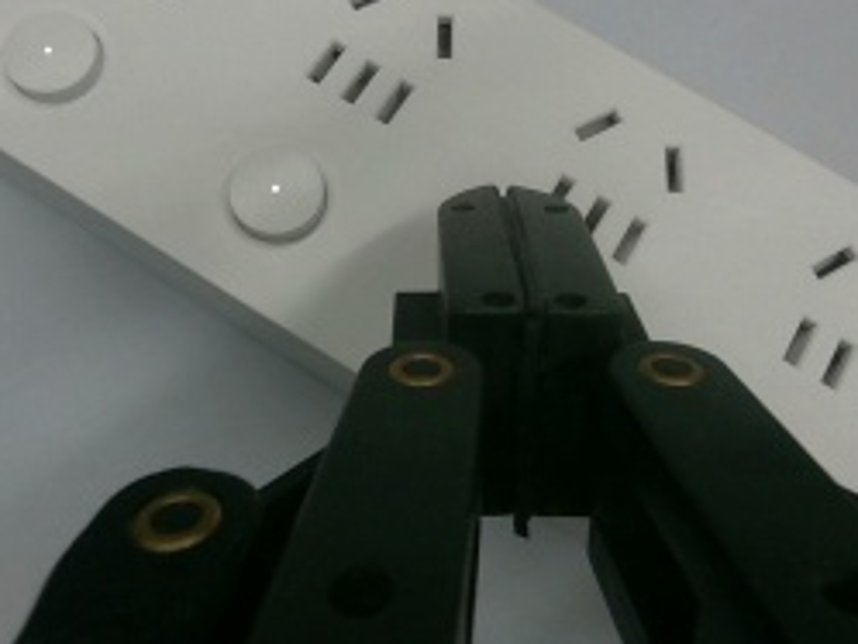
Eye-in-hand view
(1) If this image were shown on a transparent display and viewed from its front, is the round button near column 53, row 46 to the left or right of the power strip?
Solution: Left
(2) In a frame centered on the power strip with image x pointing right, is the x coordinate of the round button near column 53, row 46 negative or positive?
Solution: Negative
